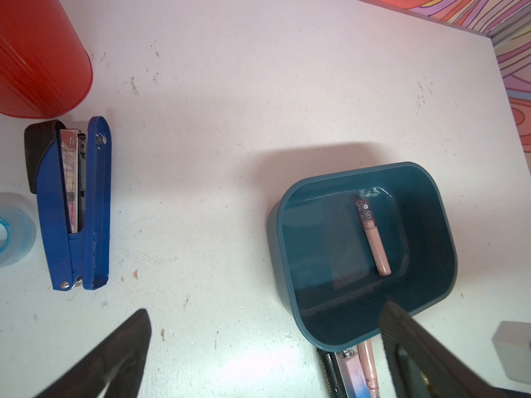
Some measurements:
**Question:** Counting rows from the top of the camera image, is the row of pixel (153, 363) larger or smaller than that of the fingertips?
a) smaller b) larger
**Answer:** b) larger

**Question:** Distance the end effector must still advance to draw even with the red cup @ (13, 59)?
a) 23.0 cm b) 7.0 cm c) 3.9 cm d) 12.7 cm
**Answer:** d) 12.7 cm

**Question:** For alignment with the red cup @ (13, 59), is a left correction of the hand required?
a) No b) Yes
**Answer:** b) Yes

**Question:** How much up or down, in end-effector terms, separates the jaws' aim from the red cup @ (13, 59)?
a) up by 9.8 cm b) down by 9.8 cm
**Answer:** a) up by 9.8 cm

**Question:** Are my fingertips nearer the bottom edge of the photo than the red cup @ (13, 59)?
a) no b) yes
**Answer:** b) yes

